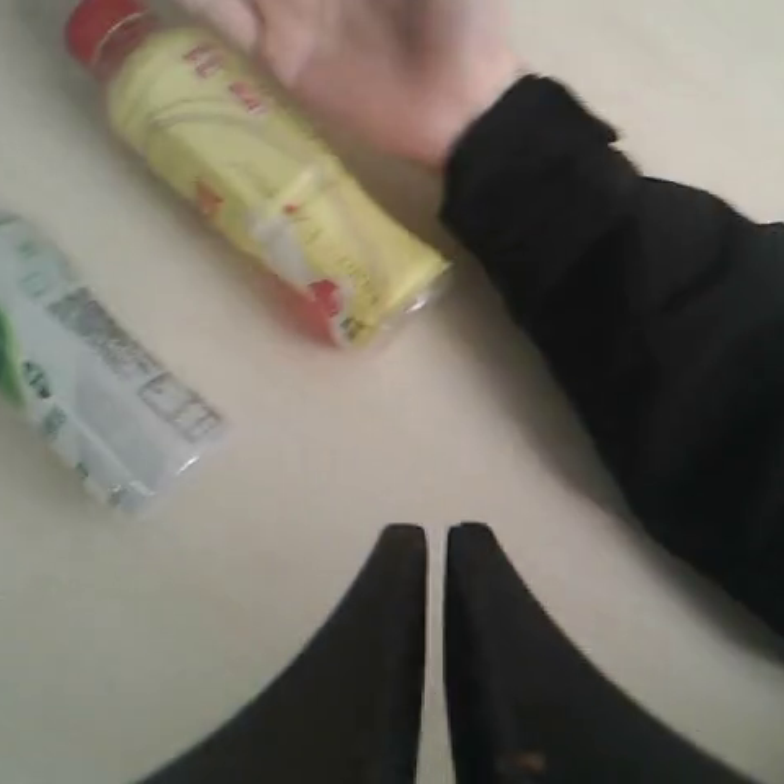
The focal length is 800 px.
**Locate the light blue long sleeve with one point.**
light blue long sleeve not visible

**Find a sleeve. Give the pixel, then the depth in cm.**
<730, 425>, 32.8 cm

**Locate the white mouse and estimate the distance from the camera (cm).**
white mouse not visible

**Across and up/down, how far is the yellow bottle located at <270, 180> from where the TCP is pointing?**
left 6.8 cm / up 2.5 cm

